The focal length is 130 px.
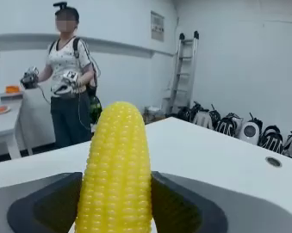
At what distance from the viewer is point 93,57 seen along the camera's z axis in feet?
5.167

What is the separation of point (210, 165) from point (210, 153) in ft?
0.230

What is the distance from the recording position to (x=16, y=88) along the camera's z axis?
0.914 metres

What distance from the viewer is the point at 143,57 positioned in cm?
225.8

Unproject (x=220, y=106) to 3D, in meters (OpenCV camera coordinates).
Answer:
(1.482, -0.188, 2.539)

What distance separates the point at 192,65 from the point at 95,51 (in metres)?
1.961

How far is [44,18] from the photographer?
90.3 cm

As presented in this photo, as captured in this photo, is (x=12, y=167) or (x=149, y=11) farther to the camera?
(x=149, y=11)

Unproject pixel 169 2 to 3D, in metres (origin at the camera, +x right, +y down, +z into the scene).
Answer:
(0.667, -2.497, 2.349)

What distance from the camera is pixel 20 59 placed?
0.911 meters

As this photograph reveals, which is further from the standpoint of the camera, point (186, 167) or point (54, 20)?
point (54, 20)

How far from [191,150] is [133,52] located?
202.8 cm

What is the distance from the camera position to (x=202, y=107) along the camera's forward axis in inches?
108.74

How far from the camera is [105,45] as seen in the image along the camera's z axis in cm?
165.6

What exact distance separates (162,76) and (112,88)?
4.201ft

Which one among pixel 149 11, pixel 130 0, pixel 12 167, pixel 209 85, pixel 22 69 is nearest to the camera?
pixel 12 167

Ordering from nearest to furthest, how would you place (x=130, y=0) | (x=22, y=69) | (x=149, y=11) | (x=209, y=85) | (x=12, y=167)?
(x=12, y=167) < (x=22, y=69) < (x=130, y=0) < (x=149, y=11) < (x=209, y=85)

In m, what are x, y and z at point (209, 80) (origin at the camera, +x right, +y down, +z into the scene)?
(1.308, -0.705, 2.561)

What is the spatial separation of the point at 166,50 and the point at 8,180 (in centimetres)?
298.5

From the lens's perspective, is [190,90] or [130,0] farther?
[190,90]

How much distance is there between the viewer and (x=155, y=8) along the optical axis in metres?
2.079

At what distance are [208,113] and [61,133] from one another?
217.9 centimetres

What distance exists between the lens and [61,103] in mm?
928
